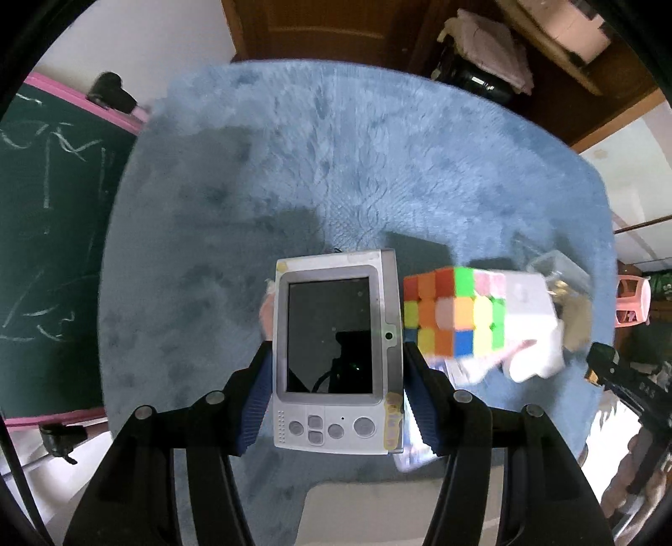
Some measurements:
Is point [401, 399] or point [437, 206] the nearer one? point [401, 399]
Is point [188, 150] or point [282, 444] the nearer one? point [282, 444]
Is point [321, 163] or point [447, 400] the nearer one? point [447, 400]
Estimate how far from the lens point [323, 457] is. 19.0 cm
what is distance between point [321, 163] and point [323, 457] 25.5 cm
Between point [282, 444] and point [188, 150], how far is it? 25.4 cm
